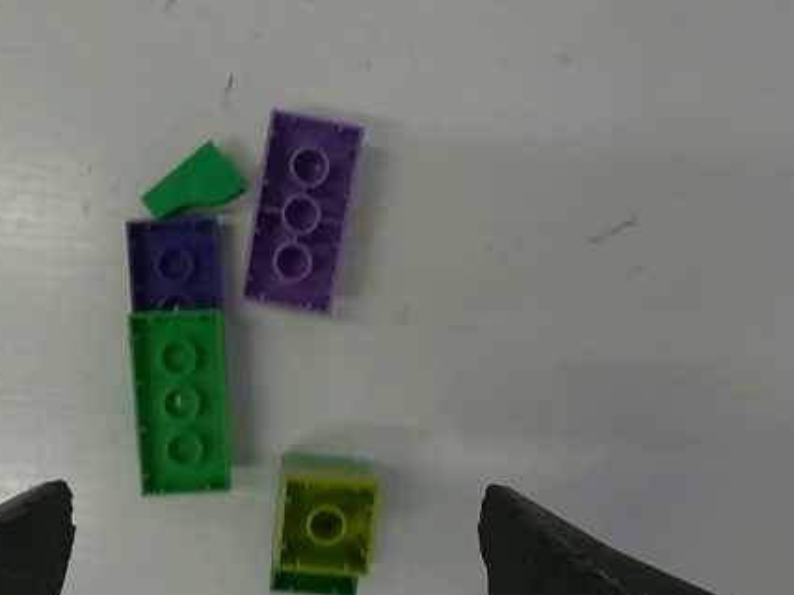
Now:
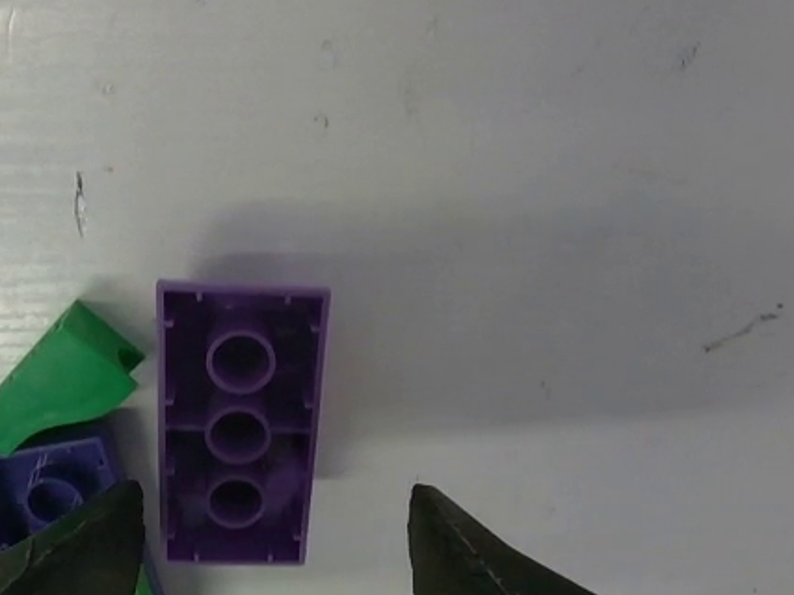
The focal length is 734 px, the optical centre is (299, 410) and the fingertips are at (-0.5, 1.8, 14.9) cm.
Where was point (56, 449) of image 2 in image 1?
[188, 224]
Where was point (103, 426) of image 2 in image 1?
[214, 224]
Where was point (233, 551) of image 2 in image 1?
[286, 296]
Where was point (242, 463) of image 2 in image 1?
[300, 235]
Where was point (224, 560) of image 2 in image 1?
[279, 303]
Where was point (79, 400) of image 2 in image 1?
[209, 189]
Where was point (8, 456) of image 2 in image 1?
[157, 221]
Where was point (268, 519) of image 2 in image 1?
[312, 279]
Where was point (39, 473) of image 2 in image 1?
[172, 240]
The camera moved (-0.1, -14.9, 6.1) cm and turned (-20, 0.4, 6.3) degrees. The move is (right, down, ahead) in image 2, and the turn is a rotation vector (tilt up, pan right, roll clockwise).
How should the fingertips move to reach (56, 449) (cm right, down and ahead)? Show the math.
Match in image 1: (188, 224)
Lens distortion: small
With the camera's turn undone = (188, 224) rotated by (20, -0.4, -6.3) degrees = (125, -72)
Disparity in y = -72 - 449 = -521 px
Pixels from centre = -72 - 410 = -482 px
Depth = (focal length × move down - pixels from centre × move ahead) / disparity = (734 × (-14.9) - (-482) × 6.1) / (-521) = (-10936.6 - (-2940.2)) / (-521) = -7996.4 / (-521) = 15.3 cm
Right of the camera = (x - centre x) × depth / focal length = (56 - 299) × 15.3 / 734 = -5.1 cm
Down from the camera = (y - centre y) × depth / focal length = (449 - 410) × 15.3 / 734 = 0.8 cm
From the fingertips = (right, down, depth) - fingertips = (-5.1, 0.8, 15.3) - (-0.5, 1.8, 14.9) = (-4.6, -1.0, 0.4) cm
Is that point where the fingertips would close? maybe
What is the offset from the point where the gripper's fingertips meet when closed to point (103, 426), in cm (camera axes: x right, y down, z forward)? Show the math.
Match in image 1: (214, 224)
Lens distortion: small
With the camera's turn undone = (214, 224) rotated by (20, -0.4, -6.3) degrees = (155, -75)
Disparity in y = -75 - 426 = -501 px
Pixels from centre = -75 - 410 = -485 px
Depth = (focal length × move down - pixels from centre × move ahead) / disparity = (734 × (-14.9) - (-485) × 6.1) / (-501) = (-10936.6 - (-2958.5)) / (-501) = -7978.1 / (-501) = 15.9 cm
Right of the camera = (x - centre x) × depth / focal length = (103 - 299) × 15.9 / 734 = -4.2 cm
Down from the camera = (y - centre y) × depth / focal length = (426 - 410) × 15.9 / 734 = 0.3 cm
From the fingertips = (right, down, depth) - fingertips = (-4.2, 0.3, 15.9) - (-0.5, 1.8, 14.9) = (-3.7, -1.5, 1.0) cm
Is that point where the fingertips would close? no
